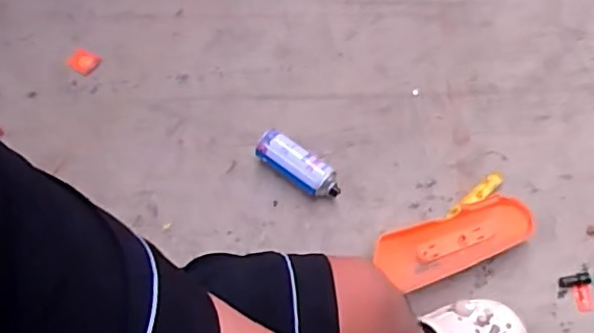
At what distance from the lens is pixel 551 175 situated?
1231mm

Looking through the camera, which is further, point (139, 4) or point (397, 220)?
point (139, 4)

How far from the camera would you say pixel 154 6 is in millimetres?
1436

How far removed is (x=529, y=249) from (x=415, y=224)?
23.3 cm

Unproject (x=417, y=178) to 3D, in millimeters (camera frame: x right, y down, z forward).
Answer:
(245, 24, 1233)

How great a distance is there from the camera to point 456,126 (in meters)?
1.289

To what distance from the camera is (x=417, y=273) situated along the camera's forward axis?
3.681 feet

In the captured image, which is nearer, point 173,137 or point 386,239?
point 386,239

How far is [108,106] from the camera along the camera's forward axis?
1.311 metres

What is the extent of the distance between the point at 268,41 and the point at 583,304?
847mm

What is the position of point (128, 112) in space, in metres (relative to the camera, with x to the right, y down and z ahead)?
(-0.363, -0.116, 1.306)

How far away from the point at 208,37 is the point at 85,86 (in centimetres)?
29.5

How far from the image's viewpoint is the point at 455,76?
1351 millimetres

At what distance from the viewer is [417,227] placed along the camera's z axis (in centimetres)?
113.7

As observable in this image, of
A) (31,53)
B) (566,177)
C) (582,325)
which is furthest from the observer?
(31,53)

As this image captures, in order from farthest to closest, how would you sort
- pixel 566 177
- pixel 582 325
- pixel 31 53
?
pixel 31 53, pixel 566 177, pixel 582 325

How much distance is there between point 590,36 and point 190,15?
934mm

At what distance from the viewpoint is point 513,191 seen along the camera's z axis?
48.48 inches

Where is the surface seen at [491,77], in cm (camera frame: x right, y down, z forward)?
(43.4, -19.9, 135.4)

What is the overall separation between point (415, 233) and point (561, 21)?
68.3cm

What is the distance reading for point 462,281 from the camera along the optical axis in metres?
1.127

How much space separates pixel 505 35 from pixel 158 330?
1300 mm

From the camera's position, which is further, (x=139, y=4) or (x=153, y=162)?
(x=139, y=4)
